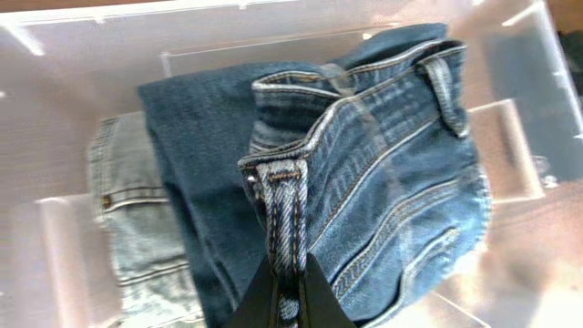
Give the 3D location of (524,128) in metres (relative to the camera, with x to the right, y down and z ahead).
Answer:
(0.303, -0.048, 0.382)

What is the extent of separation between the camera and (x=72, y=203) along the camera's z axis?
0.269 metres

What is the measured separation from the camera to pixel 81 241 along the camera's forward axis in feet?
0.872

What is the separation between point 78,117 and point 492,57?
0.491 m

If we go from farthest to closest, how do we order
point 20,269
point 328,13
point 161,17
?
1. point 328,13
2. point 161,17
3. point 20,269

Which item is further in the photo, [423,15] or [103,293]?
[423,15]

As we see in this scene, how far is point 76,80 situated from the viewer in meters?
0.284

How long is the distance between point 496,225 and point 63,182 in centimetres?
46.9

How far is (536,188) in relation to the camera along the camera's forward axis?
1.222ft

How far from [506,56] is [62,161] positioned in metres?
0.535

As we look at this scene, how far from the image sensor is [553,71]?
0.400 meters

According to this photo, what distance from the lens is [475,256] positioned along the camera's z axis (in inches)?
13.46

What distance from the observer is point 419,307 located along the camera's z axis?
1.050ft

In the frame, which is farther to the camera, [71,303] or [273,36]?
[273,36]

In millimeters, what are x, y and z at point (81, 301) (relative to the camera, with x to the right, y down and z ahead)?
(-186, 121, 259)

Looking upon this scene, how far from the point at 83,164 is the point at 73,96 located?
0.068 meters

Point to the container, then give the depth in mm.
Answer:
[55, 109], 276 mm

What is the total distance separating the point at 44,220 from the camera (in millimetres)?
263

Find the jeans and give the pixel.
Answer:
[383,164]
